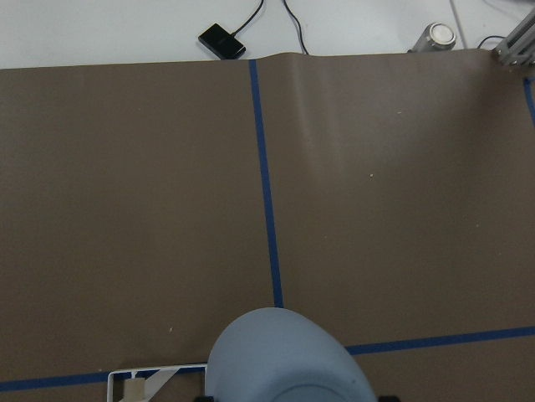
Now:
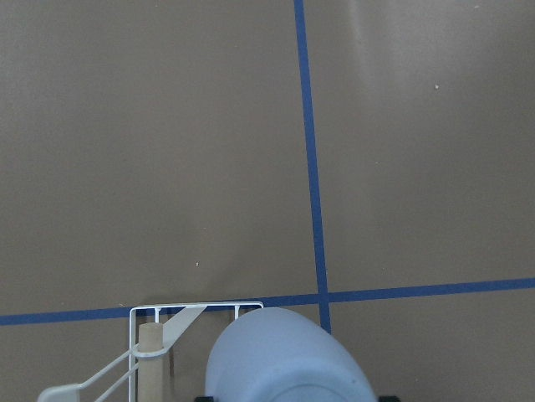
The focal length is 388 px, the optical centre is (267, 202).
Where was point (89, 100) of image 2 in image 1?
[79, 186]
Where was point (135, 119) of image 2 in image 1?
[119, 201]
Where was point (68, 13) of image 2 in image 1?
[64, 113]
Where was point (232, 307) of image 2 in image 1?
[202, 369]
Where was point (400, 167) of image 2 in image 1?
[345, 241]
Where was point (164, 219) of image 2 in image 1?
[142, 289]
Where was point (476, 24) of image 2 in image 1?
[399, 126]
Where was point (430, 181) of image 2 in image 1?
[369, 252]
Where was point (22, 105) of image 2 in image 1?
[17, 190]
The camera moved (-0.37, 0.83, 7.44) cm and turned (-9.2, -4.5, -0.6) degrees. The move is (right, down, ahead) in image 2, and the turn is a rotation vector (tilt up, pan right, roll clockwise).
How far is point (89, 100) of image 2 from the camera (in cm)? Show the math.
In image 1: (79, 186)
Lens distortion: small
Corrected for the turn = (79, 186) rotated by (9.2, 4.5, 0.6) degrees = (113, 122)
Parallax in x = 113 - 89 = 24 px
Pixels from centre = 113 - 267 = -154 px
Depth = (focal length * move right - pixels from centre * move ahead) / parallax = (388 * (-0.37) - (-154) * 7.44) / 24 = (-143.56 - (-1145.76)) / 24 = 1002.2 / 24 = 41.8 cm
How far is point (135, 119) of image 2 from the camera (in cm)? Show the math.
In image 1: (119, 201)
Lens distortion: small
Corrected for the turn = (119, 201) rotated by (9.2, 4.5, 0.6) degrees = (152, 138)
Parallax in y = 138 - 119 = 19 px
Pixels from centre = 138 - 202 = -64 px
Depth = (focal length * move down - pixels from centre * move ahead) / parallax = (388 * 0.83 - (-64) * 7.44) / 19 = (322.04 - (-476.16)) / 19 = 798.2 / 19 = 42.0 cm
